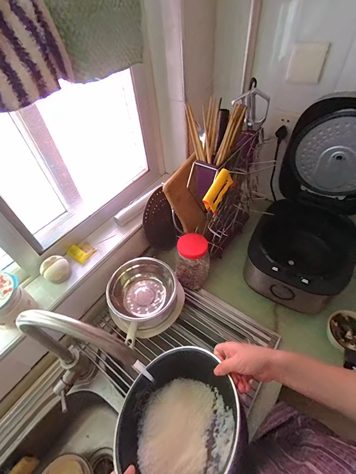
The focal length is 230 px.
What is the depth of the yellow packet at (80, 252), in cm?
66.4
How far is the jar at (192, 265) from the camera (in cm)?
71.8
